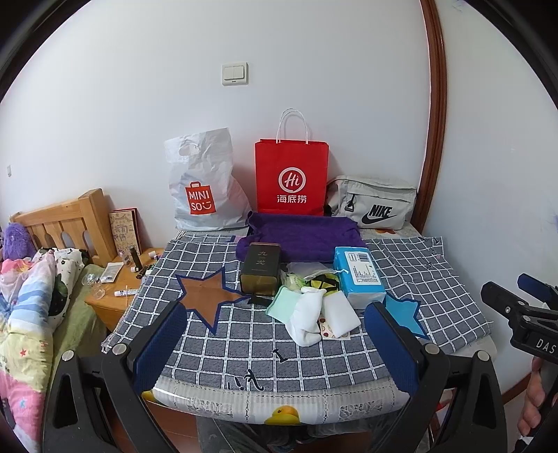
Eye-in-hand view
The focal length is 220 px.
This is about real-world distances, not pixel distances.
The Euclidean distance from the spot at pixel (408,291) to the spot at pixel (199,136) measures 26.0 inches.
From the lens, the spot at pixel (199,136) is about 19.2 inches away.
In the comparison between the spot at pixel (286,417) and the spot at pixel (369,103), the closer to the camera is the spot at pixel (286,417).
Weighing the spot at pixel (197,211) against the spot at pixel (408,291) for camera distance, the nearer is the spot at pixel (408,291).
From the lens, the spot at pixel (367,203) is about 26.8 inches away.
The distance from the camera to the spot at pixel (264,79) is 22.6 inches.
